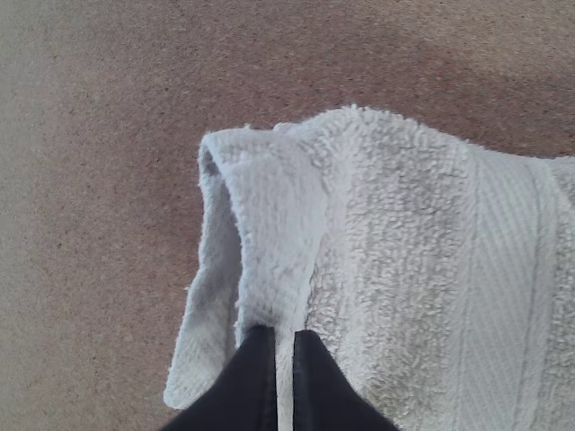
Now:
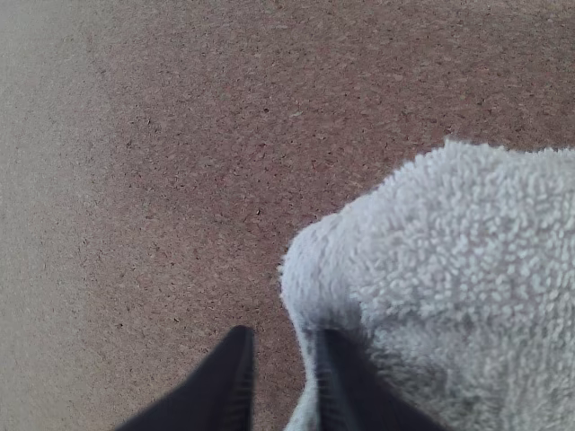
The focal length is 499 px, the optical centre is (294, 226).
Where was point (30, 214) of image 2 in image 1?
out of view
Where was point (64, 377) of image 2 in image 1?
[14, 293]
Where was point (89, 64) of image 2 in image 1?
[44, 50]
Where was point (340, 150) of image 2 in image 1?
[212, 117]
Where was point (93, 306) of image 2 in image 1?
[40, 233]
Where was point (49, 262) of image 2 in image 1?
[7, 203]
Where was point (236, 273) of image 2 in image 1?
[140, 202]
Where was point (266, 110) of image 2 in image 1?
[166, 89]
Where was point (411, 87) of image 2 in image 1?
[263, 74]
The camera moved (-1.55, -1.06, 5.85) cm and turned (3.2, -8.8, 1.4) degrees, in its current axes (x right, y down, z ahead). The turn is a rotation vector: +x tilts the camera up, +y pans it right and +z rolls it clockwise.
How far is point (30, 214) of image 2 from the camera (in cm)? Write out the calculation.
Match in image 1: out of view, so can't triangulate
Depth by eye ≈ 18.5 cm
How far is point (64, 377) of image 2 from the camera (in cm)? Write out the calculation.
Match in image 1: (14, 293)
Lens distortion: too large to triangulate
Depth by eye ≈ 16.8 cm
